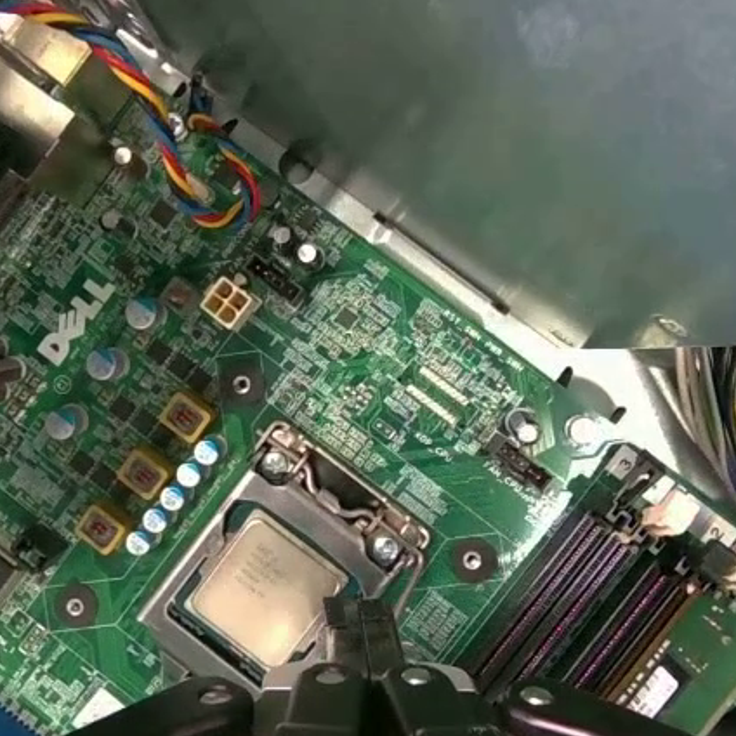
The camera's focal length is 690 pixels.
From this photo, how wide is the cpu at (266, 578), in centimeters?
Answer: 3.0cm
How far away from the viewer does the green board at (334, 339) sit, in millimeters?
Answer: 181mm
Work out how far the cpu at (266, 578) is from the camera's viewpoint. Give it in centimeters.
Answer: 17.6cm
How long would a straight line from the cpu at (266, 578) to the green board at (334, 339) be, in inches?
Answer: 2.5in
